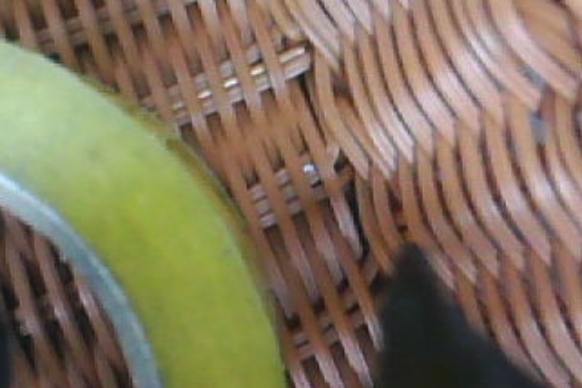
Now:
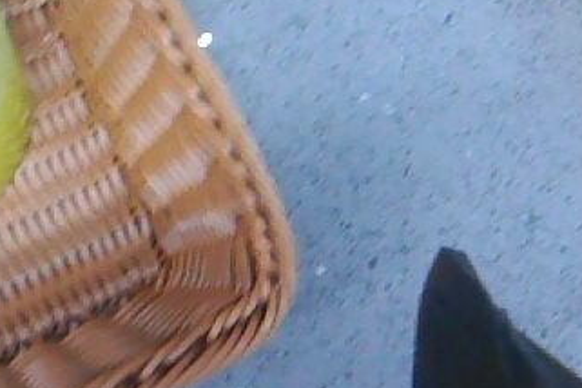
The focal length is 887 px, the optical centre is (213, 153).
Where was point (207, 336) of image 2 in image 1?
out of view
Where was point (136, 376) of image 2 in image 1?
out of view
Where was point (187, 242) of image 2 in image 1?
out of view
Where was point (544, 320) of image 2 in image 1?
out of view
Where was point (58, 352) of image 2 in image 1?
out of view
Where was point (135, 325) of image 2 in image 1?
out of view
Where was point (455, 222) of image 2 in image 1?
out of view
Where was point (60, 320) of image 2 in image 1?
out of view
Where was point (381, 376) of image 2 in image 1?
out of view
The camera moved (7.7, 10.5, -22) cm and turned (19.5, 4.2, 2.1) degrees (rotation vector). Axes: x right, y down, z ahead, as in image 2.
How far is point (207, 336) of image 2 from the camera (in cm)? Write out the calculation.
Same point in image 1: out of view, so can't triangulate
Depth by eye ≈ 27.5 cm
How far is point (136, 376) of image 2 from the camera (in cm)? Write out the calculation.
Same point in image 1: out of view, so can't triangulate
Depth by eye ≈ 27.0 cm
